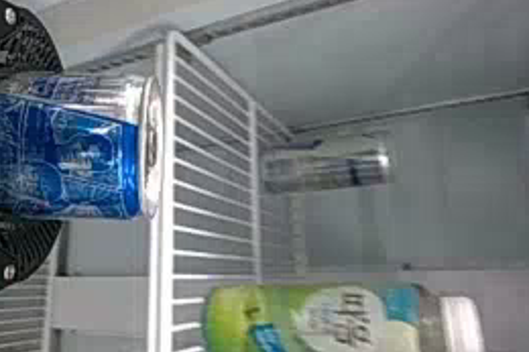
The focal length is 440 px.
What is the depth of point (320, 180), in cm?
44.5
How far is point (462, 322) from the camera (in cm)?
26.2
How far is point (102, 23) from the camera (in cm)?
35.0
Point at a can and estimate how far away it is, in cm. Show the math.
Location: (29, 145)
Edges: (0, 80), (0, 210)
Size in pixels = 210 - 80 = 130 px
True size ≈ 4.4 cm
Distance from the camera = focal length × true size / size in pixels = 440 × 4.4 / 130 = 14.9 cm
